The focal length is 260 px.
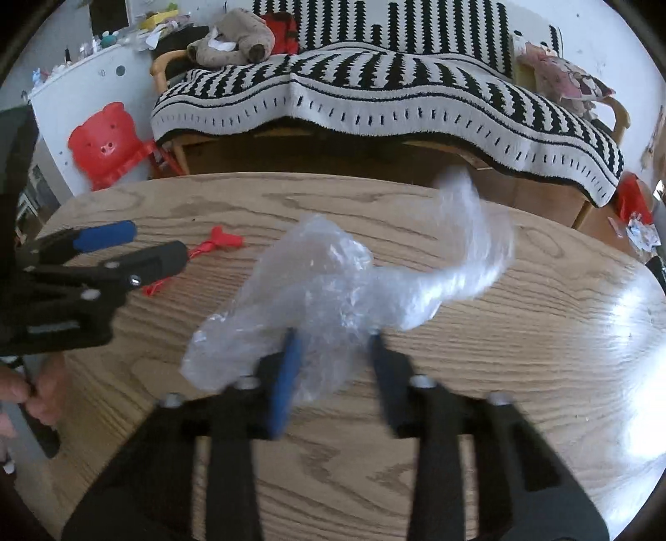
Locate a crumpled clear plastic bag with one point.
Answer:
(333,291)

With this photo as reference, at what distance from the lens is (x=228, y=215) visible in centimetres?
17.2

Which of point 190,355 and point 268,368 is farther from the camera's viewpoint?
point 190,355

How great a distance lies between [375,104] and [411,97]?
0.088 meters

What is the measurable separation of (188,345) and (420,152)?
3.554ft

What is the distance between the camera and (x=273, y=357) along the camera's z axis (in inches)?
3.61

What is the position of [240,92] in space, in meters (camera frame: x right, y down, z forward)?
(-0.255, -0.494, 0.539)

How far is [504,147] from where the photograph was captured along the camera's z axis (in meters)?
0.475

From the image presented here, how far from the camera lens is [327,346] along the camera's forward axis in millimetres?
111

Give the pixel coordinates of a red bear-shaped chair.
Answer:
[108, 141]

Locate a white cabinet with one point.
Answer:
(83, 83)

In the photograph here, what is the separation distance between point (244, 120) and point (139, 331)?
0.684m

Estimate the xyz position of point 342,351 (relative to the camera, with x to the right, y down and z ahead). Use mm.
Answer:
(4, 35, 110)

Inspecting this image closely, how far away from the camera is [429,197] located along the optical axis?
17.5 centimetres

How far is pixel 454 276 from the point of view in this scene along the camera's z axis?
0.131m

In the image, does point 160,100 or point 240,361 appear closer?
point 240,361

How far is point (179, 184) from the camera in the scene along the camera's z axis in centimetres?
20.6

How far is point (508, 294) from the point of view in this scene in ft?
0.412

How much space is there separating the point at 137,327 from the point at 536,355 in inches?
9.16

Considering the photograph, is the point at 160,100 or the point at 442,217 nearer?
the point at 442,217
